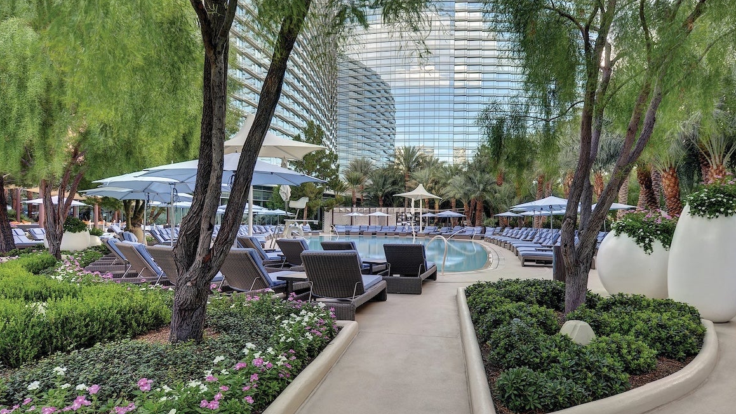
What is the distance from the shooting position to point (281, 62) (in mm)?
3982

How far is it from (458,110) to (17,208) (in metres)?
58.4

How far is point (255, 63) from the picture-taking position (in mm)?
50453

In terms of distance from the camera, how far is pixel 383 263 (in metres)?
9.22

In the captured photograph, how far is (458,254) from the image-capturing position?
19830 mm

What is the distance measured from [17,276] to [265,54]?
5.23 metres

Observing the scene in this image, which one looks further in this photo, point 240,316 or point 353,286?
point 353,286

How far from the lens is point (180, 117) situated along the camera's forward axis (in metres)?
6.44

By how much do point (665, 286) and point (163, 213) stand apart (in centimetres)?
3959

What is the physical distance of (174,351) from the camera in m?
3.55

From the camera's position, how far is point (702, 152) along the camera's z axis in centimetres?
1612

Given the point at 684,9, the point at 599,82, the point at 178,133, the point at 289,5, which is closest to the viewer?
the point at 289,5

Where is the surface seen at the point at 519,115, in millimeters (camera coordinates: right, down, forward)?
(1986, -1197, 5912)

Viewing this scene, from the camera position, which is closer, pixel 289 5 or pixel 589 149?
pixel 289 5

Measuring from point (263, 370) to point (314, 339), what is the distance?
1.03m

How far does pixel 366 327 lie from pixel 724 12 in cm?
500

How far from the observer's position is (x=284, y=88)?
198 feet

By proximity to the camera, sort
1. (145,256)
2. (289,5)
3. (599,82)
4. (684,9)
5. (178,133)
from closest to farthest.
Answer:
(289,5)
(684,9)
(599,82)
(145,256)
(178,133)

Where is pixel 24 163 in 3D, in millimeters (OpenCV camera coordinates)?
(-9366, -1185, 12136)

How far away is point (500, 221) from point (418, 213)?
11.0 metres

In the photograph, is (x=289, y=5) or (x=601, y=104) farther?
(x=601, y=104)

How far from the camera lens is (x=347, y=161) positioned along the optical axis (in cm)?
7930

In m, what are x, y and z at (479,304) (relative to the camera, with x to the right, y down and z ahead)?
(1.40, 1.22, 5.64)
